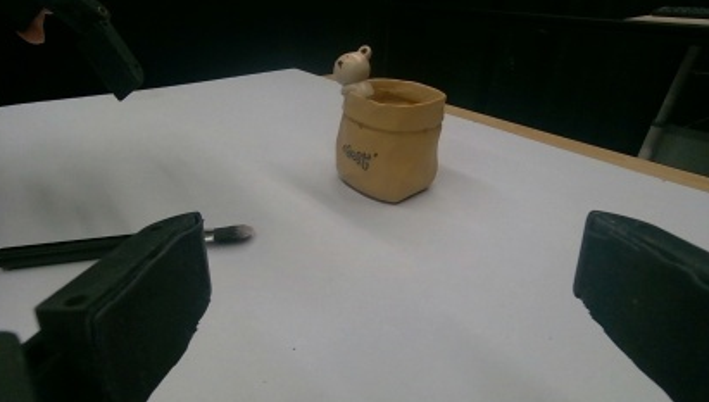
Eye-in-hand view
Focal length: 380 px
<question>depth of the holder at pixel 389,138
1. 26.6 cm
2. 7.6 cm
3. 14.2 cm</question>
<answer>1</answer>
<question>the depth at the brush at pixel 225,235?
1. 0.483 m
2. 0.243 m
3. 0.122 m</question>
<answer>2</answer>
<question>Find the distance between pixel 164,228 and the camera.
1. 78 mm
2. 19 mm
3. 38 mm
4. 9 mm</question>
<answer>1</answer>
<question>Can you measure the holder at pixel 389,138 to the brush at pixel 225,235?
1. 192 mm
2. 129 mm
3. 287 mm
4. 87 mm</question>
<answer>2</answer>
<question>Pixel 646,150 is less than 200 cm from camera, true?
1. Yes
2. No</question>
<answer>1</answer>
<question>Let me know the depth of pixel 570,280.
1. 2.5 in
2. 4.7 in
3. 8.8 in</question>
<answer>3</answer>
